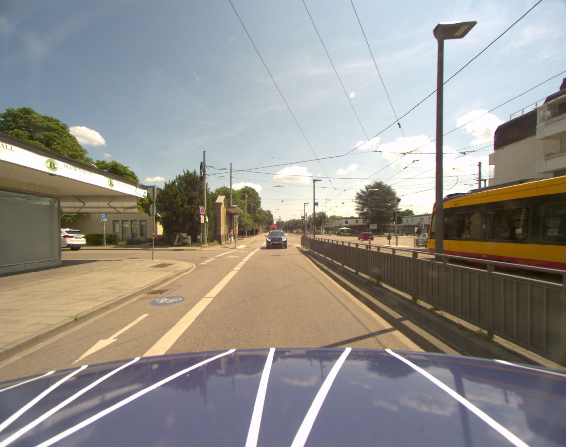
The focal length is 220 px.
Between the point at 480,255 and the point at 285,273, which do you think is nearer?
the point at 285,273

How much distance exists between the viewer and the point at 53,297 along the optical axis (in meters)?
5.06

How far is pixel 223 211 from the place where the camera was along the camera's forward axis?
24.6 meters

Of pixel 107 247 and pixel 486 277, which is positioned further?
pixel 107 247

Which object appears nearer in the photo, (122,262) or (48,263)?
(48,263)

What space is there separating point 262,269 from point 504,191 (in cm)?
970

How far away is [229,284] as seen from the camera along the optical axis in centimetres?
700

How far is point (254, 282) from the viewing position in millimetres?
7246

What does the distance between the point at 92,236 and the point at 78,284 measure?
1659 centimetres

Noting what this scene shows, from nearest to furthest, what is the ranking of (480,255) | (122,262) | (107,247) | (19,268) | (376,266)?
1. (376,266)
2. (19,268)
3. (480,255)
4. (122,262)
5. (107,247)

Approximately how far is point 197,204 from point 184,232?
2757mm

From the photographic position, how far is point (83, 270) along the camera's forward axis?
324 inches

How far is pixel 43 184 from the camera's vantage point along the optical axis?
7028 millimetres

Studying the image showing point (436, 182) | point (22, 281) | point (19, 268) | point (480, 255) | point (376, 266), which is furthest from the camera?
point (480, 255)

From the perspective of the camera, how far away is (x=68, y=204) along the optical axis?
10.5 m

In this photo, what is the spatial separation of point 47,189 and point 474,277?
16004 millimetres

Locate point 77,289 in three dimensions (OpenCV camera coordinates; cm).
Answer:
(-564, 179, 580)

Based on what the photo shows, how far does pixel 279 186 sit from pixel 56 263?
30405mm

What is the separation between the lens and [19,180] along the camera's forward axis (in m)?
6.52

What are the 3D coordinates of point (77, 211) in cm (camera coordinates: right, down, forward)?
(-1012, -59, 1062)

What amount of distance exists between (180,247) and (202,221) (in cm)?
342

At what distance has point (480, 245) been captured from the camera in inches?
382

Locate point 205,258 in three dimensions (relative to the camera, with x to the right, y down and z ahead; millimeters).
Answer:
(-4522, 2050, 12713)
